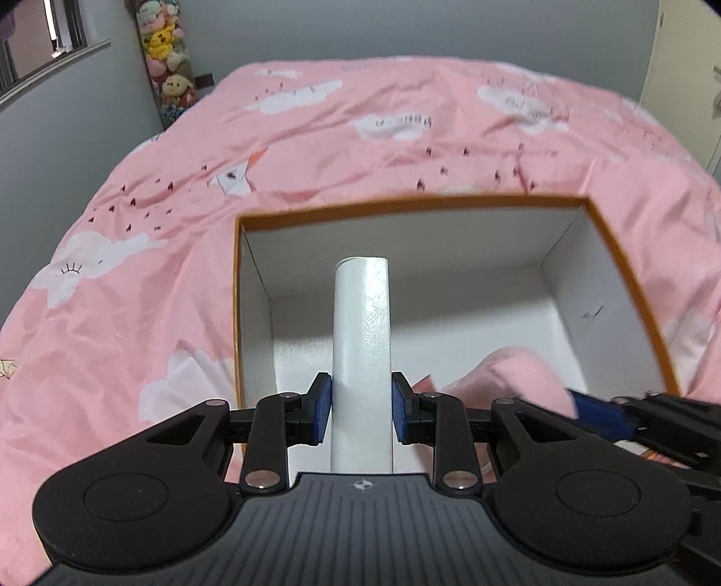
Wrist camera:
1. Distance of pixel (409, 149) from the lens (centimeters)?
Maybe 47.4 centimeters.
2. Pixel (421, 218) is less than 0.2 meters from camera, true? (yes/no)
no
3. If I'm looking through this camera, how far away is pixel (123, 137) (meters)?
It's about 1.305 meters away.
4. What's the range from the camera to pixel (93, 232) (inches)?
Estimated at 15.2 inches.
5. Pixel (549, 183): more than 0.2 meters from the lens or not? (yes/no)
yes
